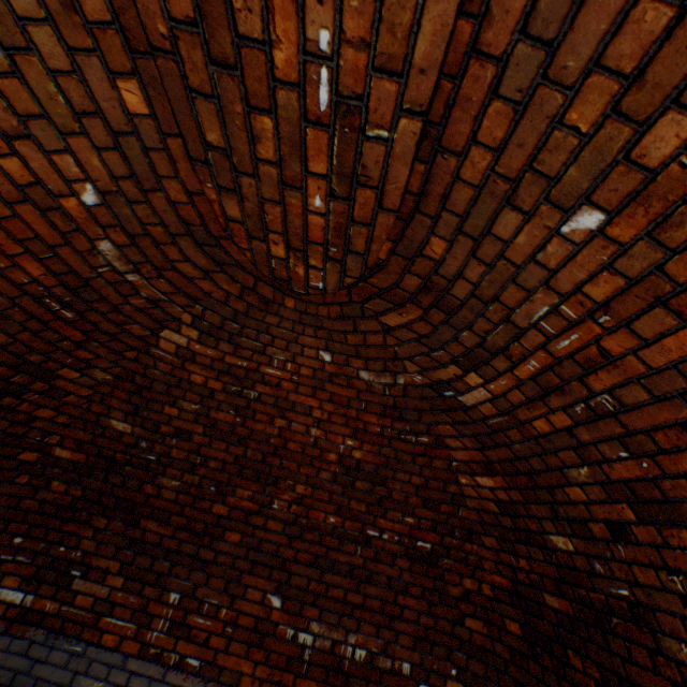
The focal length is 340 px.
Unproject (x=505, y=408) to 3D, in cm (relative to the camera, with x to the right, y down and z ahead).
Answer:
(92, 37, 195)

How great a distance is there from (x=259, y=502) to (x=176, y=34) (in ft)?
9.98

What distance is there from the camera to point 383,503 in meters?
2.94

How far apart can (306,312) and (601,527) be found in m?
1.95

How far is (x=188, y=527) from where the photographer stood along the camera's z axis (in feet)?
9.78

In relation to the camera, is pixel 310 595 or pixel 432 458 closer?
pixel 432 458

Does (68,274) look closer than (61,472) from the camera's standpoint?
Yes

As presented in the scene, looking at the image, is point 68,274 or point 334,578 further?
point 334,578

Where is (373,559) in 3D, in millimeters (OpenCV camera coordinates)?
(253, 1856, 2947)

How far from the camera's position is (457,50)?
0.89 meters

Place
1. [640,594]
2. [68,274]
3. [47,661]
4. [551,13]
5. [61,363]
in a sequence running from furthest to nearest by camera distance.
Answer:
[47,661] → [61,363] → [68,274] → [640,594] → [551,13]

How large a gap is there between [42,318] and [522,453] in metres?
3.01

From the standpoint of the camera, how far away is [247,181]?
1.31 metres

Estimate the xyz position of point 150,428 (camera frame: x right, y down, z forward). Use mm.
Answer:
(-1669, 739, 2975)

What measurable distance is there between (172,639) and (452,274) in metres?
3.47

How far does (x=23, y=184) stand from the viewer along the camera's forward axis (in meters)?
1.43

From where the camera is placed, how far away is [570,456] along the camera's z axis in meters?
1.71

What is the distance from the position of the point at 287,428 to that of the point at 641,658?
2383 mm

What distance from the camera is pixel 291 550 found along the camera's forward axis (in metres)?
2.96

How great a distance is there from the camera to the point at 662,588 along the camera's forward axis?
1473 mm

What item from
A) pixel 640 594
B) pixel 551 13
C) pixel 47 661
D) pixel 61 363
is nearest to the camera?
pixel 551 13

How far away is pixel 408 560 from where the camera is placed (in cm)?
294

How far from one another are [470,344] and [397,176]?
3.27 feet
